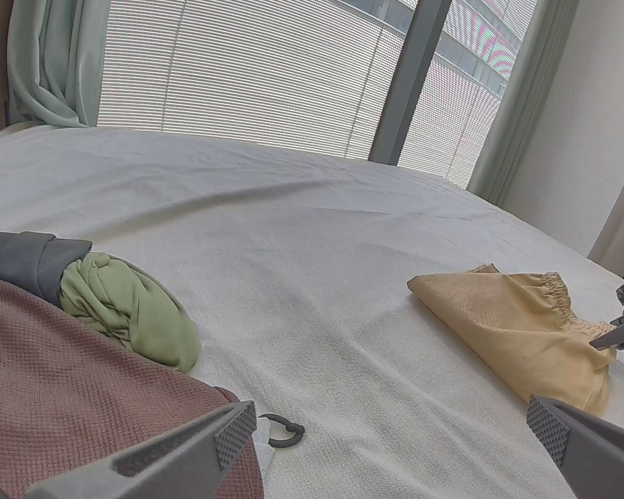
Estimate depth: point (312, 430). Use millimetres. Approximately 185 mm.
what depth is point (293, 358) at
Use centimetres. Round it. Estimated at 24 cm.
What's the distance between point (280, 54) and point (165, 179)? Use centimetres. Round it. Best guess: 88 cm.
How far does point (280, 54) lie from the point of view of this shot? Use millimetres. Roughly 1099 mm from the viewpoint.
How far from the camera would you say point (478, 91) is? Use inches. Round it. 58 in or so.
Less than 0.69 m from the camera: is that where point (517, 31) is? no
